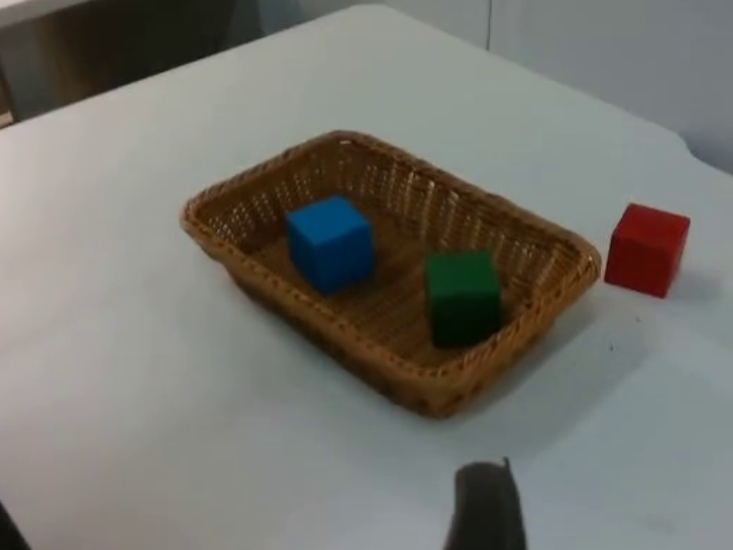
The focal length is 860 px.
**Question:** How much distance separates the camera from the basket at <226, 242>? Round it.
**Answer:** 65 cm

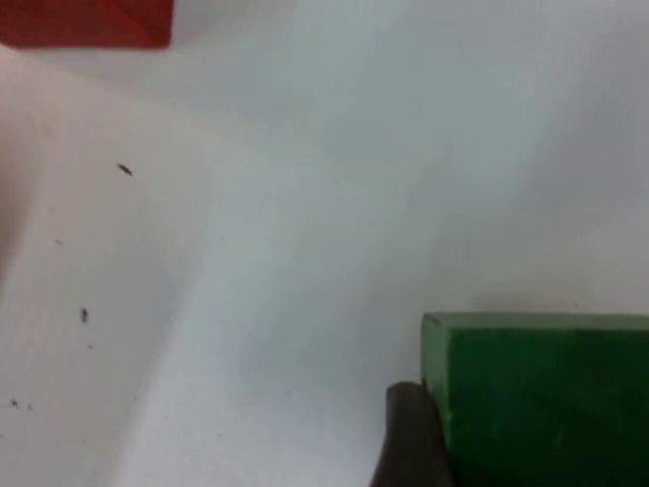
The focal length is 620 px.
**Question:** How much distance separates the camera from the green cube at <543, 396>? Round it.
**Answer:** 10 cm

